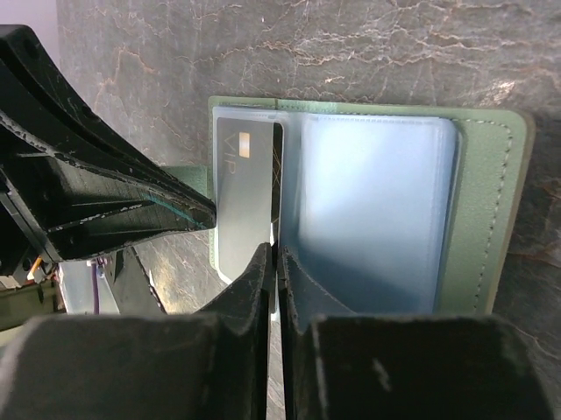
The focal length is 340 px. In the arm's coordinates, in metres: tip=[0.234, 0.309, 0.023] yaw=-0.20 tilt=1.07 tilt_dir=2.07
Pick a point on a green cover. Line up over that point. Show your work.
Green cover: at (497, 136)
Going straight down, the gripper lands at: (296, 246)
Gap right in the image ≈ 0.081 m
Gap up in the image ≈ 0.045 m
Image right, in the arm's axes = (cos(yaw), sin(yaw)) = (cos(-0.20), sin(-0.20)) = (0.980, -0.199)
Image up, in the arm's axes = (-sin(yaw), cos(yaw)) = (0.199, 0.980)
Move = gap right * image right + gap up * image up = 0.081 * (0.980, -0.199) + 0.045 * (0.199, 0.980) = (0.088, 0.028) m
Goal = tip + move = (0.234, 0.309) + (0.088, 0.028) = (0.322, 0.337) m
Length of the move = sqrt(0.088^2 + 0.028^2) = 0.092 m
Lined up before moving (within 0.02 m)? 0.092 >= 0.02, so no
